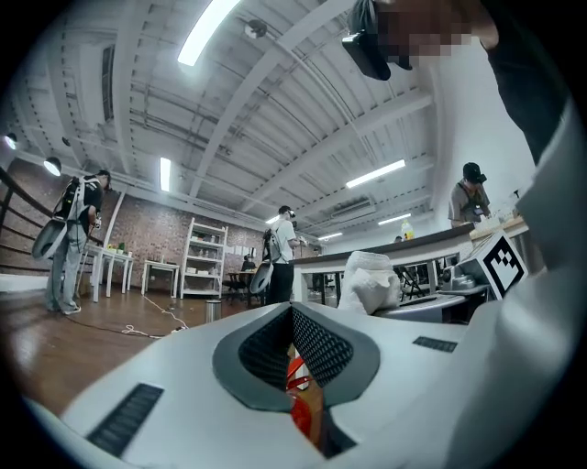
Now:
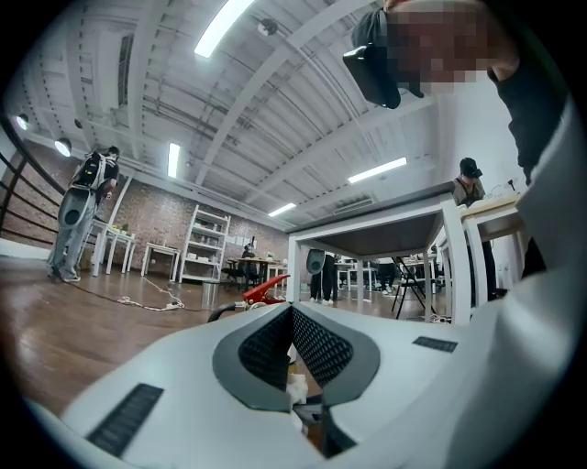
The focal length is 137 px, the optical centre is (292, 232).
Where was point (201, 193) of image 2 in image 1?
[196, 205]
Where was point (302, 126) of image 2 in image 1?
[296, 133]
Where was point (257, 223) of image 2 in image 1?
[255, 231]
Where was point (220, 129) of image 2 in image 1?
[211, 139]
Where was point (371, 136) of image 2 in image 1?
[368, 138]
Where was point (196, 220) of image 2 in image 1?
[193, 233]
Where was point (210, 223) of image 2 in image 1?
[207, 234]
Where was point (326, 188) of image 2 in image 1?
[323, 192]
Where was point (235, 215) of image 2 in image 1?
[232, 224]
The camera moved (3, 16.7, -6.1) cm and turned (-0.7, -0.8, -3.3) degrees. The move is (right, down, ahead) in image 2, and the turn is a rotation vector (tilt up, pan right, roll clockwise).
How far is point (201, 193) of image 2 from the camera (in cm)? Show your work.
Match in image 1: (196, 205)
Lens distortion: too large to triangulate
Depth: about 390.6 cm
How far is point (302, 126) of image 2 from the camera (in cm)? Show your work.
Match in image 1: (296, 133)
Lens distortion: too large to triangulate
Depth: about 224.3 cm
